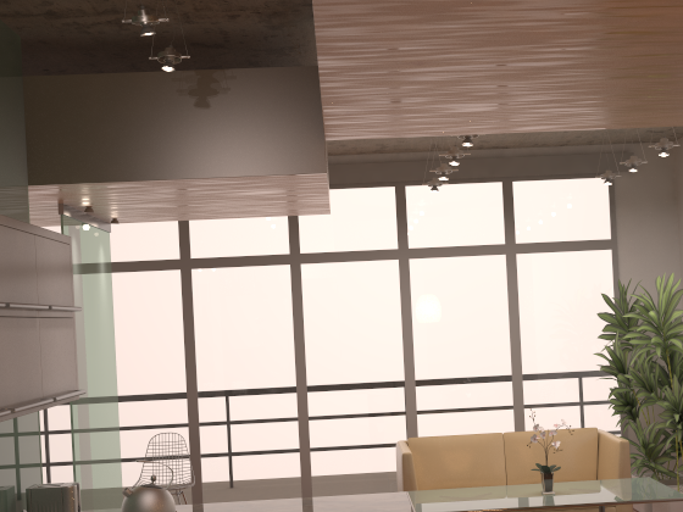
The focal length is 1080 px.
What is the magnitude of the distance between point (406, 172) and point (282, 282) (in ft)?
5.11

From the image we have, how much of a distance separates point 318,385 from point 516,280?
2115 mm

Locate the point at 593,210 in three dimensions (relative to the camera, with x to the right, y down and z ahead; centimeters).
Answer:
(240, -44, 1019)

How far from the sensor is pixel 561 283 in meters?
10.1

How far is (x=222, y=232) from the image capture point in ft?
33.4

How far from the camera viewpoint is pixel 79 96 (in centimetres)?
580

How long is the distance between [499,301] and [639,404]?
164 cm

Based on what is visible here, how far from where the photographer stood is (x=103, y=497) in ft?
23.5

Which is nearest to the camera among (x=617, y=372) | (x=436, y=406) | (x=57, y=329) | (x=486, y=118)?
(x=57, y=329)

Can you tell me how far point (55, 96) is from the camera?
19.0 feet

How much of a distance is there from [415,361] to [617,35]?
6.51 metres

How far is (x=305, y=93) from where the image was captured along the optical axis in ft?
19.0

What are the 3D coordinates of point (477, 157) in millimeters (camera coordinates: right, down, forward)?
(1293, -927, 10221)

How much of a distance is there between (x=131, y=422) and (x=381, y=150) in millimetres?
3433

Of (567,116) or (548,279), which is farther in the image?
(548,279)

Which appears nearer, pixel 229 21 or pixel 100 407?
pixel 229 21

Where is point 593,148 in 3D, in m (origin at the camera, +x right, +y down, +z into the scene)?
(2.41, -1.03, 10.23)

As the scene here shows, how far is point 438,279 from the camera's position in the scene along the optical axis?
33.3 feet

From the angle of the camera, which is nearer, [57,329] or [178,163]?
[57,329]

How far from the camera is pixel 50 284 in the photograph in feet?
15.1

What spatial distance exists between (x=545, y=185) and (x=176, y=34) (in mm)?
5194

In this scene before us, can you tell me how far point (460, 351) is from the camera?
10100mm

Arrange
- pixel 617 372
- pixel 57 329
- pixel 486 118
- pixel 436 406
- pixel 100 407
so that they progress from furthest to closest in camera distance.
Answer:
pixel 436 406 > pixel 617 372 > pixel 100 407 > pixel 486 118 > pixel 57 329
